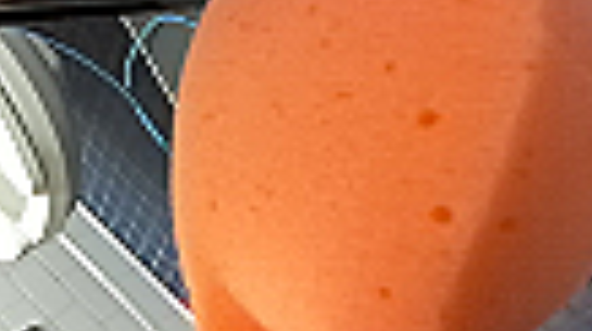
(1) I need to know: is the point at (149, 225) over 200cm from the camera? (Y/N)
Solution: N
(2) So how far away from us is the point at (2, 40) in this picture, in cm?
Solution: Its depth is about 60.2cm.
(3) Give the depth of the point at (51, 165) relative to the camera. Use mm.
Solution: About 650mm from the camera.
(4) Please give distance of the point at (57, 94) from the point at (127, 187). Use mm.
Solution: They're about 516mm apart.
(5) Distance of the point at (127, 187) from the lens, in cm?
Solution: The camera is 113.8cm from the point at (127, 187).
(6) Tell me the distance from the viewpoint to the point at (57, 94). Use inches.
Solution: The depth is 25.6in.
